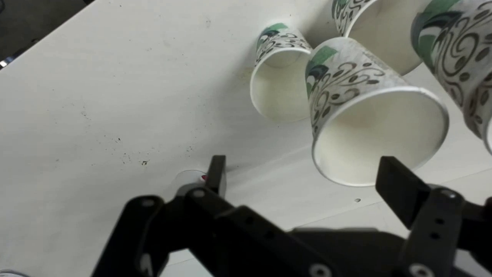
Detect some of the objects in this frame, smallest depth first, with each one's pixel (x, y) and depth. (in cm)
- patterned paper cup: [453, 38]; 19.0 cm
- patterned paper cup: [362, 111]; 23.5 cm
- patterned paper cup: [383, 27]; 35.8 cm
- patterned paper cup: [277, 86]; 36.6 cm

